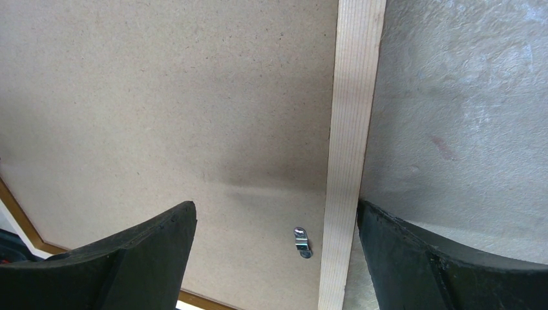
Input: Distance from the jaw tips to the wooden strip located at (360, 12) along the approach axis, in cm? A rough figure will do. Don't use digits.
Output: Two centimetres
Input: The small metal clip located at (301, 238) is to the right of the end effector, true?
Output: Yes
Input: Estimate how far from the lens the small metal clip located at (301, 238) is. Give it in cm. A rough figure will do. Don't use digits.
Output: Seventeen centimetres
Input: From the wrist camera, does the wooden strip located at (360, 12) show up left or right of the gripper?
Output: Right
